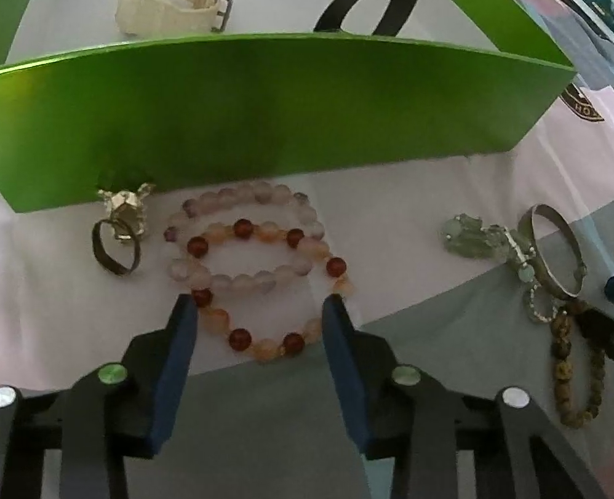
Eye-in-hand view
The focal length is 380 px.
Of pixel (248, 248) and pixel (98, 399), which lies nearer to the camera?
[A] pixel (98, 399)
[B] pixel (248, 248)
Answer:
A
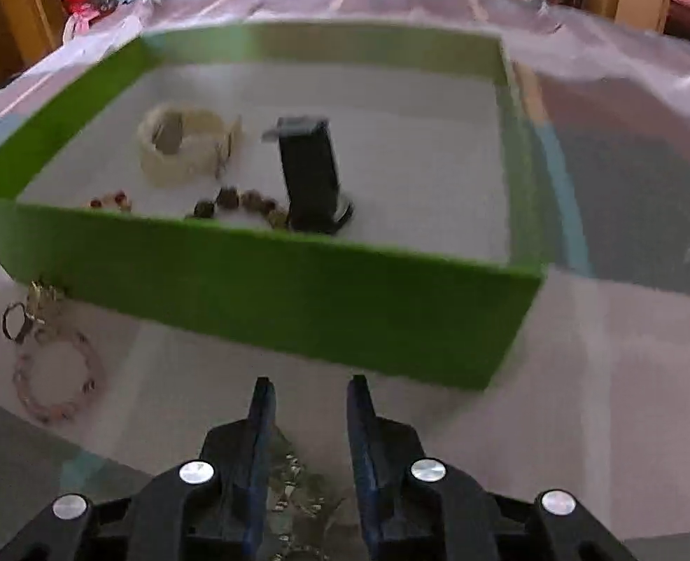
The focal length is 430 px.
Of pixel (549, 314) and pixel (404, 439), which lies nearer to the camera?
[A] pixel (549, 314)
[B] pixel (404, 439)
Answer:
B
